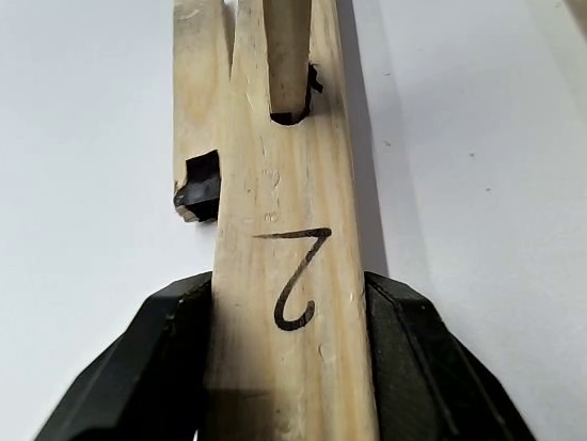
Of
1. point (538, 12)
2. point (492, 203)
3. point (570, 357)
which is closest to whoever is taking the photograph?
point (570, 357)

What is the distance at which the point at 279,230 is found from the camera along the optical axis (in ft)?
0.298

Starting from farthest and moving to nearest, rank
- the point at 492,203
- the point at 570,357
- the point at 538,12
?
1. the point at 538,12
2. the point at 492,203
3. the point at 570,357

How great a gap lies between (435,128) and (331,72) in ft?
0.132

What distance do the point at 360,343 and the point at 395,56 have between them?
0.114m

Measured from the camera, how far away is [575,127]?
0.323ft

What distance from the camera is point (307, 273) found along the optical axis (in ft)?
0.273

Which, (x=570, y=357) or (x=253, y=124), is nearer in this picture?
(x=570, y=357)

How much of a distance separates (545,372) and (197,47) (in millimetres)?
170

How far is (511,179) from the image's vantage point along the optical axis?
97mm

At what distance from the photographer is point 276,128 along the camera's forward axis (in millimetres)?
107

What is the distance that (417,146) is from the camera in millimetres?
113

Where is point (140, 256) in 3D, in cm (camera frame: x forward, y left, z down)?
(12.7, 6.0, 1.5)

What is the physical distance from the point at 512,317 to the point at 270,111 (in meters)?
0.091

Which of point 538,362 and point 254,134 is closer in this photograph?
point 538,362

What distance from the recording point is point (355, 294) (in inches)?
3.10

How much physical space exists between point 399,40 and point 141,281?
13.9 centimetres

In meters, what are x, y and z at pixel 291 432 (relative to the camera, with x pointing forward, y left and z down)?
(0.066, 0.000, 0.046)

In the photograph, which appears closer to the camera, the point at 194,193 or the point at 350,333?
the point at 350,333

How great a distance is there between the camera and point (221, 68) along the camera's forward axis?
140 mm

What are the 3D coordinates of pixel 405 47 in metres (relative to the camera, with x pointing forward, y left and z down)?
(0.135, -0.044, -0.067)

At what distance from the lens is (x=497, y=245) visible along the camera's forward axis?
90 millimetres
